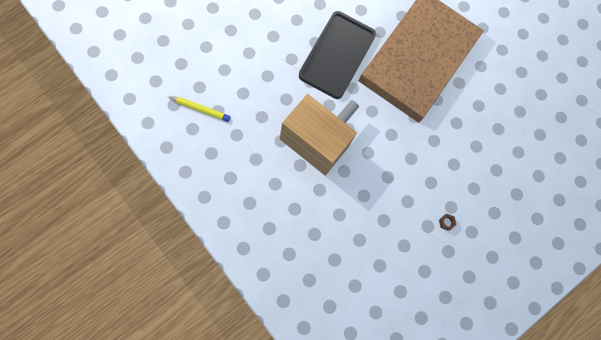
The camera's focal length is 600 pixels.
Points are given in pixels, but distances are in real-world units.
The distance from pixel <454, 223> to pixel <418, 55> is 9.3 inches.
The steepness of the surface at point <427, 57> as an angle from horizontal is 0 degrees.
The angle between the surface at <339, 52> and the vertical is 90 degrees.
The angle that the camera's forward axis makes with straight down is 13 degrees.
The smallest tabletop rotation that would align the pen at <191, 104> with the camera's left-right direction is 20 degrees.
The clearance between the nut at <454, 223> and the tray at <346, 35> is 8.4 inches.
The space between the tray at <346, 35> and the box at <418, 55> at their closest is 0.3 inches.
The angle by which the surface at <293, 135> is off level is 89 degrees.
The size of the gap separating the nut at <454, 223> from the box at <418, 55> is 5.2 inches.
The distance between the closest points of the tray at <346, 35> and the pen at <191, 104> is 4.4 inches.
